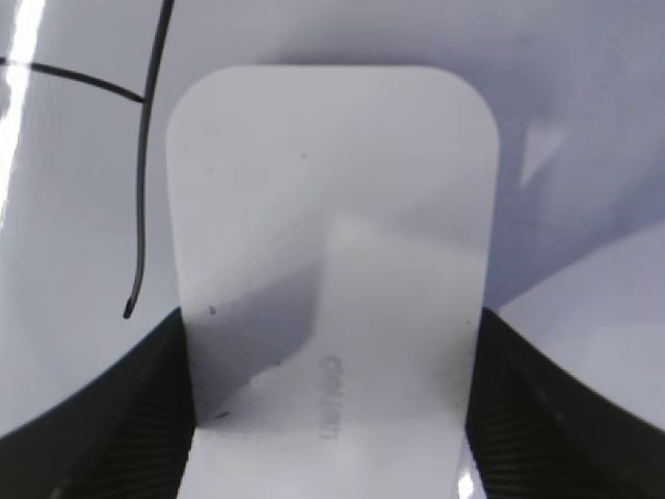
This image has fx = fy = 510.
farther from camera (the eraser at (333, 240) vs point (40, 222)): Point (40, 222).
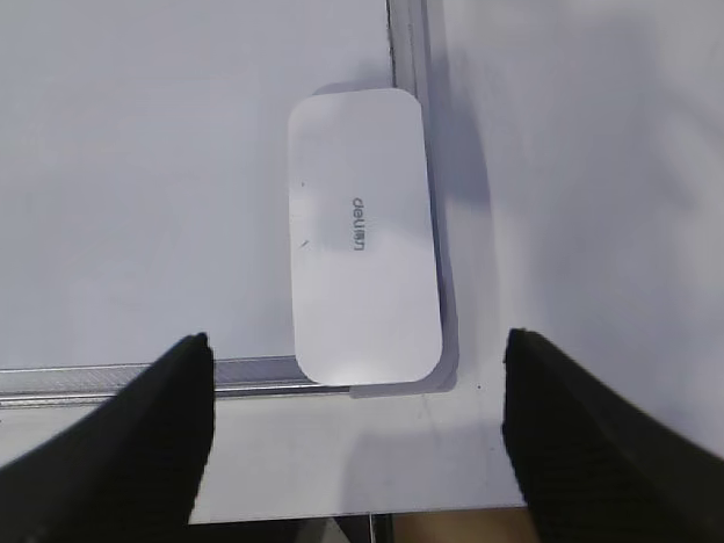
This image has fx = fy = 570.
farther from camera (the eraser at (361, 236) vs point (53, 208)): Point (53, 208).
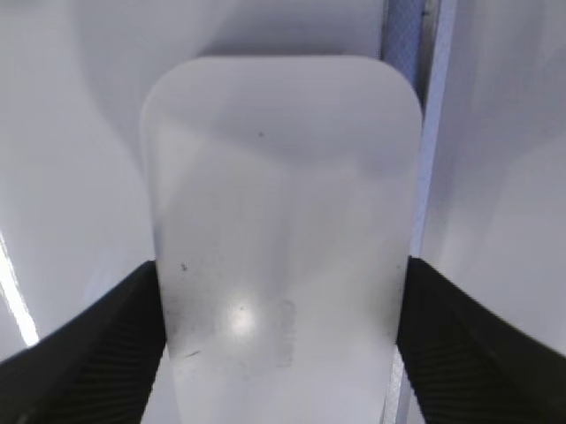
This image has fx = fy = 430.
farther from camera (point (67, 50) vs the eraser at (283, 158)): Point (67, 50).
